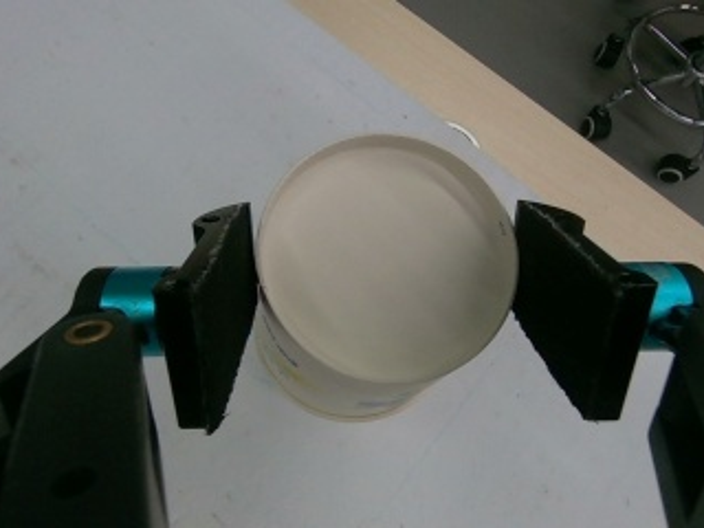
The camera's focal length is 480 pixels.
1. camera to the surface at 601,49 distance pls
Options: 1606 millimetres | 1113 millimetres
1113 millimetres
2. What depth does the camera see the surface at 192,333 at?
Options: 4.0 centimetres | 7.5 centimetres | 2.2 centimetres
7.5 centimetres
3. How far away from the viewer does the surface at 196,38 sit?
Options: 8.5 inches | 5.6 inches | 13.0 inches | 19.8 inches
13.0 inches
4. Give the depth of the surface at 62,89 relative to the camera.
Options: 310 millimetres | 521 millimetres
310 millimetres
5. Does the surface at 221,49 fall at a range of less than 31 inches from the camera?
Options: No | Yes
Yes
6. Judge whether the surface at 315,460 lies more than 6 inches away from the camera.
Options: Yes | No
Yes
